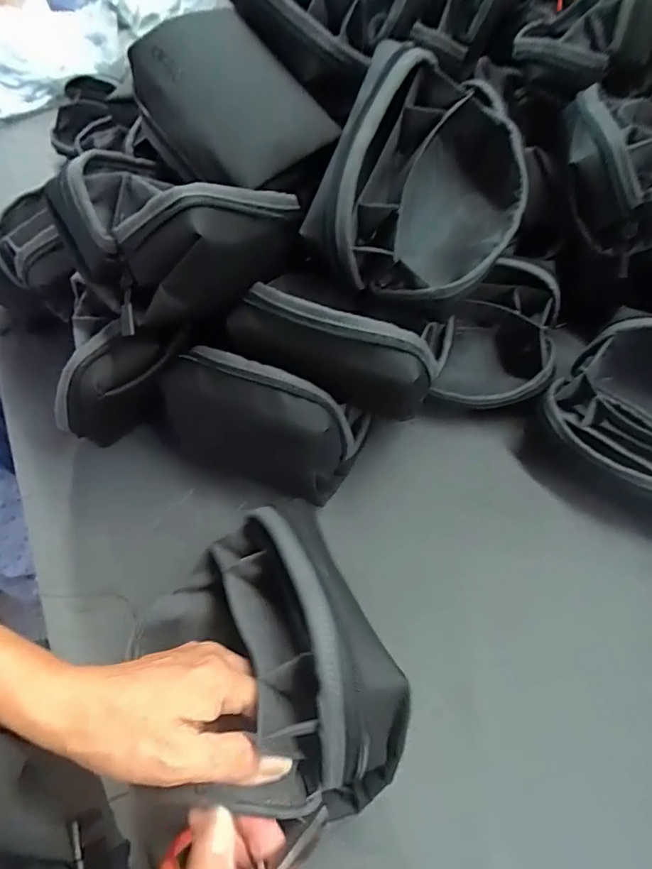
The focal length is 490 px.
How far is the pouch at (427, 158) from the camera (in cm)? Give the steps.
Opposite edges: (472, 80), (381, 299)
Real size ≈ 19.0 cm
Size in the image = √((472 - 381)² + (299 - 80)²) = 237 px
Depth = focal length · real size / size in the image = 490 · 19.0 / 237 = 39.3 cm
